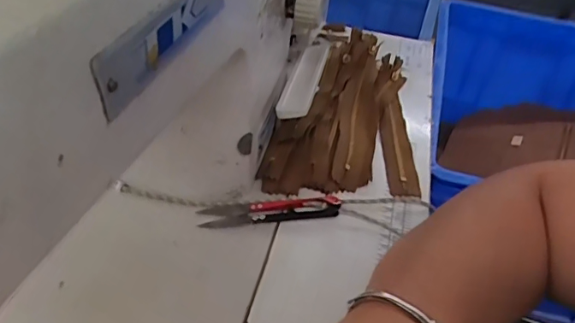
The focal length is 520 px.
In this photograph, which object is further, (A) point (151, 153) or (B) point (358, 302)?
(A) point (151, 153)

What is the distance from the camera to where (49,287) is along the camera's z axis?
0.329 m

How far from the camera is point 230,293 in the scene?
0.337 meters

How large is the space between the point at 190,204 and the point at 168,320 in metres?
0.099

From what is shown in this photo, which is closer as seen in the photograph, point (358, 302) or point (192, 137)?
point (358, 302)

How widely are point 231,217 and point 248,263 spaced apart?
4.5 cm

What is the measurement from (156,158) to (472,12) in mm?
733

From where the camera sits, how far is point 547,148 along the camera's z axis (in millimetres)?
832

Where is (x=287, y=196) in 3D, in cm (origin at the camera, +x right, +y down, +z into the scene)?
(0.0, 2.8, 41.1)

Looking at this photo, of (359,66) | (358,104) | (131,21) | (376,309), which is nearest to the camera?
(131,21)

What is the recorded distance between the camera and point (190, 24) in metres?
0.224

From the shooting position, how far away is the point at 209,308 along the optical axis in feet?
1.076

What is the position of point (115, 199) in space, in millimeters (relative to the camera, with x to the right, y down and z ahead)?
(-127, 28, 387)

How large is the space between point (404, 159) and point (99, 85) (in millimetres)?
332

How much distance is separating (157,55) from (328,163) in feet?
0.785

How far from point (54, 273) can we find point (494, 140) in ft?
2.266

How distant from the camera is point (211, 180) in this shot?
0.385 metres

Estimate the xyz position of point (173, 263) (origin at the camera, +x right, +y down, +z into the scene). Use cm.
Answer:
(-7.7, 6.9, 35.2)

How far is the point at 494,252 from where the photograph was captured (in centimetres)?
31.5

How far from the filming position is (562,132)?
82.3 centimetres

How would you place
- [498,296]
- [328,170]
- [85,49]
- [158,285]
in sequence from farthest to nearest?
[328,170], [158,285], [498,296], [85,49]

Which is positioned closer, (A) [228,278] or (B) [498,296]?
(B) [498,296]

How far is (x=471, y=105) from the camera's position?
1045 mm
